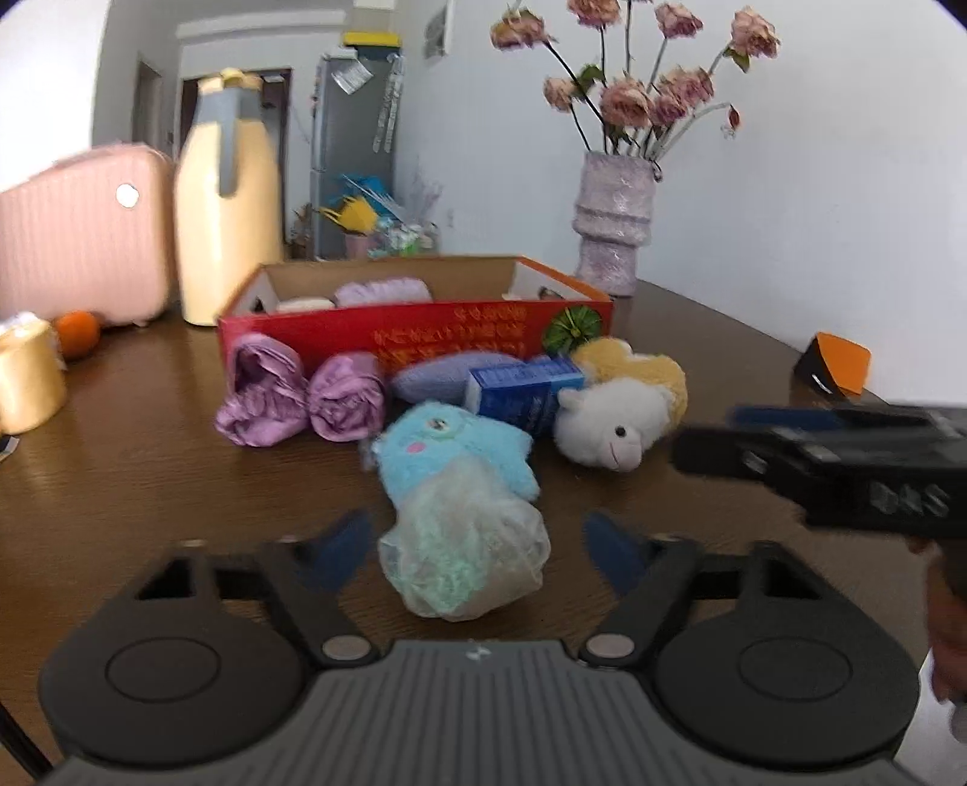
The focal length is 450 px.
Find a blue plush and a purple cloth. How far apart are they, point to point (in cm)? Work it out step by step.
Blue plush: at (434, 432), depth ≈ 23.7 cm
Purple cloth: at (263, 410), depth ≈ 26.0 cm
Difference in the image plane ≈ 11.2 cm
Depth difference = 26.0 − 23.7 = 2.3 cm
Distance = √(difference in the image plane² + depth difference²) = √(11.2² + 2.3²) = 11.4 cm
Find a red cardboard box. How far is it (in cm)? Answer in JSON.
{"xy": [498, 304], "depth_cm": 34.1}
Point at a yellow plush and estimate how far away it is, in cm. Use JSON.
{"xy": [605, 358], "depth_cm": 32.1}
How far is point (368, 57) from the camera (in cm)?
229.6
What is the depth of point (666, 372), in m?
0.297
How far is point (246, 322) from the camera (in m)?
0.285
